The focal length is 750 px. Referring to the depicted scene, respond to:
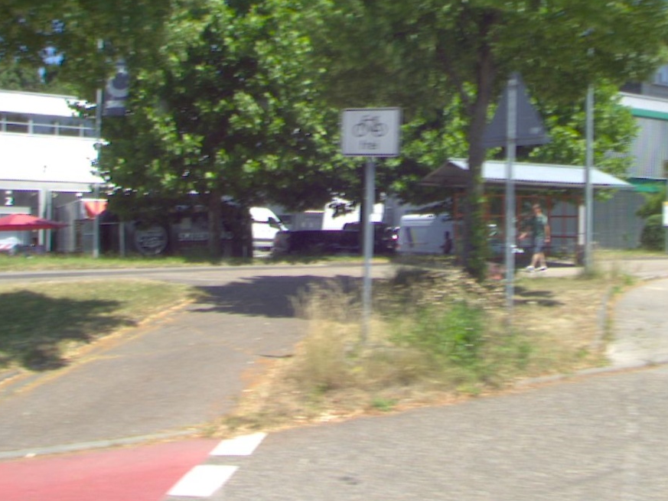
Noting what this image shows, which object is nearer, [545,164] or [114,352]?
[114,352]

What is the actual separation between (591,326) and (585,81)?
15.6 ft

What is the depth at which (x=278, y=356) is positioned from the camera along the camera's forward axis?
26.3ft

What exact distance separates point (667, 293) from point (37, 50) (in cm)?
1263

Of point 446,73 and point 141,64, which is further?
point 446,73

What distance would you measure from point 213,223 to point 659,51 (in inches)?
527

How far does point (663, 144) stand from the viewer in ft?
117

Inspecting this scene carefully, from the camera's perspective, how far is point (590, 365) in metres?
7.11

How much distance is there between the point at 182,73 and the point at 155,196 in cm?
447

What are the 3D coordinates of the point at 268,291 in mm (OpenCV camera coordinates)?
(-1199, 704, 13795)

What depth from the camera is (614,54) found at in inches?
442

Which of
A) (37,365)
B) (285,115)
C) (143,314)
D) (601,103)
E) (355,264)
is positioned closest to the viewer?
(37,365)

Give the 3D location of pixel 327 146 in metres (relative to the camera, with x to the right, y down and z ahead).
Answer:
(-0.18, -2.57, 19.16)

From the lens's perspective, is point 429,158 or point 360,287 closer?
point 360,287

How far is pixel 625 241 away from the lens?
33.8m

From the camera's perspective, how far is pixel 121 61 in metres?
9.38

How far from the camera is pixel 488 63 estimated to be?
35.9 feet

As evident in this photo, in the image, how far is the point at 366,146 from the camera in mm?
7249

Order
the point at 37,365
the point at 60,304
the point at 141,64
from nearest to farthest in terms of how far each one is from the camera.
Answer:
the point at 37,365 < the point at 141,64 < the point at 60,304

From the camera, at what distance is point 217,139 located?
70.2ft

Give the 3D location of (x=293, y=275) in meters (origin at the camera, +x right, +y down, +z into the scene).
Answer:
(-0.89, 0.52, 16.46)

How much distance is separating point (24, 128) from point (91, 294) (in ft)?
148

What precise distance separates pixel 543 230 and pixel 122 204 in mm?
12396
